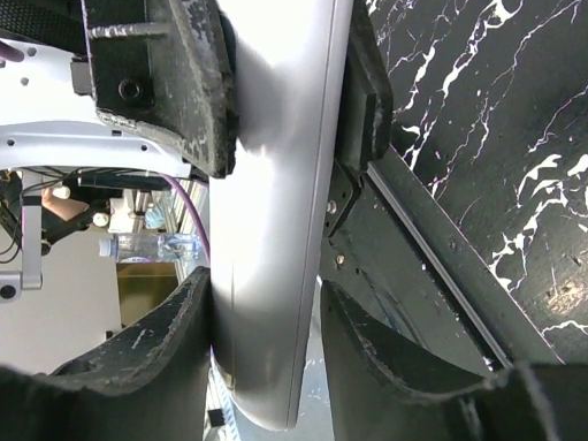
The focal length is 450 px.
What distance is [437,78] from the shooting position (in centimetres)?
36.2

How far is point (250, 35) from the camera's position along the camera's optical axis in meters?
0.075

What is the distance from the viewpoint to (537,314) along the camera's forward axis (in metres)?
0.282

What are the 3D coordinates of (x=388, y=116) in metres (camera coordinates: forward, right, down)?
(0.078, 0.016, -0.018)

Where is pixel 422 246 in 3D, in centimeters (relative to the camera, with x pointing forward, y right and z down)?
(37.3, 10.5, 2.2)

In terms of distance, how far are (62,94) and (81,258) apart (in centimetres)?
262.3

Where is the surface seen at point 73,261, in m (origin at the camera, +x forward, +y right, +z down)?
(2.588, -1.297, 0.243)

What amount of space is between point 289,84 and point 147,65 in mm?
67

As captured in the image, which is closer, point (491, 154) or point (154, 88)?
point (154, 88)

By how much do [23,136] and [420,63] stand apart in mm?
336

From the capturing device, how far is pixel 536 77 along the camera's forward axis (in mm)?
289

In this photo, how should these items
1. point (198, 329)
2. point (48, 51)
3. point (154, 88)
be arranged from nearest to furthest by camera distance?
point (198, 329), point (154, 88), point (48, 51)

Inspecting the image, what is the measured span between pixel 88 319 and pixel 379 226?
249.9cm

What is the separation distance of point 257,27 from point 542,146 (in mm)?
265

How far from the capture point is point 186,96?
0.080 metres

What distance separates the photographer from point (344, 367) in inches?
3.74

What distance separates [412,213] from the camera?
1.265ft

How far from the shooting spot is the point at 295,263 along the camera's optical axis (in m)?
0.097

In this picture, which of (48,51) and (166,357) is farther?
(48,51)

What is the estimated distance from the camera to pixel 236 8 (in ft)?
0.246

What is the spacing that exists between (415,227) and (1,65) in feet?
1.038

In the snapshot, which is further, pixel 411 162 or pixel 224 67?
pixel 411 162

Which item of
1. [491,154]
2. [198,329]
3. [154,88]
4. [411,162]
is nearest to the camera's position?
[198,329]
